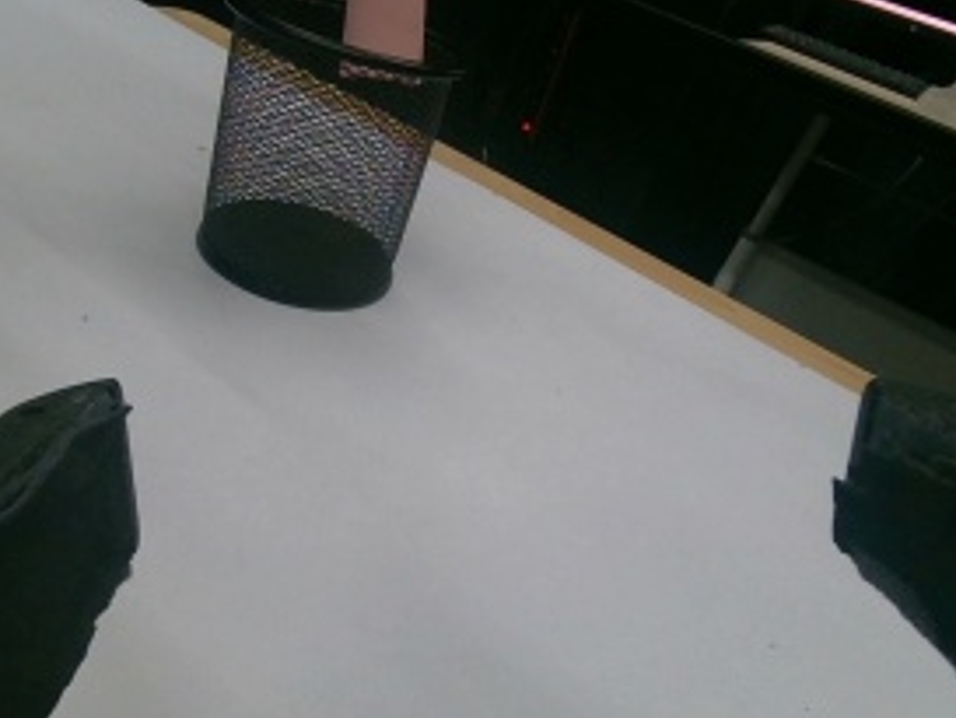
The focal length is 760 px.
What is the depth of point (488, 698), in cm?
17.8
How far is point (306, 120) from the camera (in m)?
0.257
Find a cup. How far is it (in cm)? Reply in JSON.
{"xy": [327, 117], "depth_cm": 25.6}
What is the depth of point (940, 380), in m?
1.554
